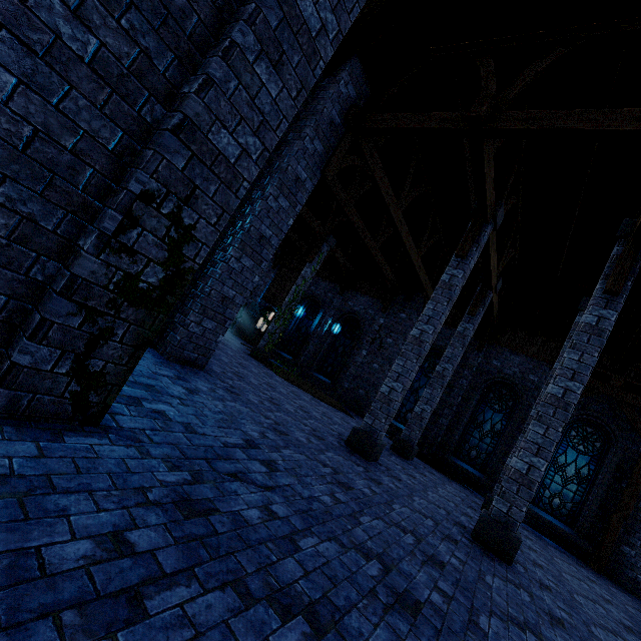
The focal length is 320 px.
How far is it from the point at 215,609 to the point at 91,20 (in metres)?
3.78

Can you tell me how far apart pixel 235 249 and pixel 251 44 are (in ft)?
13.6

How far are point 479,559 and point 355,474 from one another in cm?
228

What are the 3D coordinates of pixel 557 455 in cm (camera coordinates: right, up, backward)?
(901, -512, -1219)

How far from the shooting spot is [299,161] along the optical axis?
6.98 m

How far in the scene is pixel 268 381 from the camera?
1083 cm

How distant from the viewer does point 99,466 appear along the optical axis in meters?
2.41

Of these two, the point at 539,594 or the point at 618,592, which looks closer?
the point at 539,594

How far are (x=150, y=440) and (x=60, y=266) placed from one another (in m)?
1.81

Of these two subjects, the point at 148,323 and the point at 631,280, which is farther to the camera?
the point at 631,280

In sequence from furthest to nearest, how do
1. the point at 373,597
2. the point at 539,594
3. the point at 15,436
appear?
the point at 539,594
the point at 373,597
the point at 15,436

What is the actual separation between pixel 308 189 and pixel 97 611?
746cm

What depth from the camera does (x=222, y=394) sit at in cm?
617

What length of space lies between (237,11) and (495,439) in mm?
15215

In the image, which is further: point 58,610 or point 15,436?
point 15,436

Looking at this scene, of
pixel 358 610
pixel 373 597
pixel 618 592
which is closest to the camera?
pixel 358 610

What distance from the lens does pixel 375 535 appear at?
388cm

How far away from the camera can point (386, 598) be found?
279cm

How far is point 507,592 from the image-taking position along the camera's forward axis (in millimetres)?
4445

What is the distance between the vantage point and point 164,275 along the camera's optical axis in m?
2.83

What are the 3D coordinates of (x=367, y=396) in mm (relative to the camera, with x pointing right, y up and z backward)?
(2336, -3793, -16078)

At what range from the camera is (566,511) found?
1152 cm

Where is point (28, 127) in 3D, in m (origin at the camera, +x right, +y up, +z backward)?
(-1.92, 1.27, -2.11)
